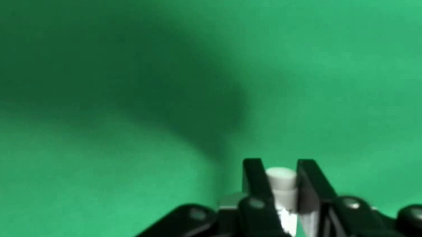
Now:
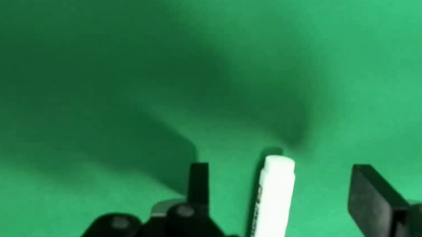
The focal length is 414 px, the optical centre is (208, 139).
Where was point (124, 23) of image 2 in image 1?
out of view
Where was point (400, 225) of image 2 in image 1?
on the gripper
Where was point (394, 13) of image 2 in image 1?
out of view
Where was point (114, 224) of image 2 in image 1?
on the gripper
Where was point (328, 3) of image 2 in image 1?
out of view
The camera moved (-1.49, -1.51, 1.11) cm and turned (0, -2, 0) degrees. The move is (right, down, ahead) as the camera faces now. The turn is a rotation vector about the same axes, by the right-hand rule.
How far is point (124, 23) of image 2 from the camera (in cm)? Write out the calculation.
In image 1: out of view, so can't triangulate
Depth ~ 15.7 cm
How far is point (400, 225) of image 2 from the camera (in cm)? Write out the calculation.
In image 1: it moves with the camera, so can't triangulate
Depth ~ 12.8 cm
